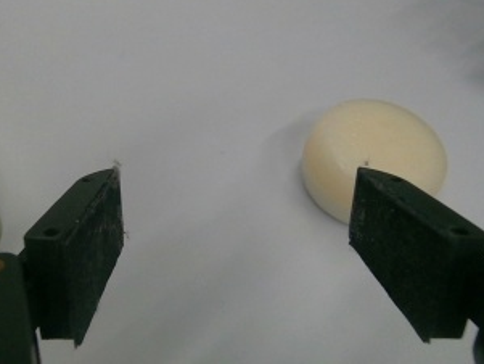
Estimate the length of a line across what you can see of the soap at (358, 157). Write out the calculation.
Actual span ≈ 6.8 cm
Edge pixels: (303, 175), (436, 134)
Span in the image = √((436 − 303)² + (175 − 134)²) = 139 px
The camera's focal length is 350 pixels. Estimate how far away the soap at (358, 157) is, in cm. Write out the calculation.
Depth = focal length × actual span ÷ span in the image = 350 × 6.8 ÷ 139 = 17.1 cm
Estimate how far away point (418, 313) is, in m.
0.074
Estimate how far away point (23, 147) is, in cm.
20.2
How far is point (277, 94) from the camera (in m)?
0.234
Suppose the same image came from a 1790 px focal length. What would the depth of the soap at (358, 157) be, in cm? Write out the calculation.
Depth = focal length × actual span ÷ span in the image = 1790 × 6.8 ÷ 139 = 87.6 cm
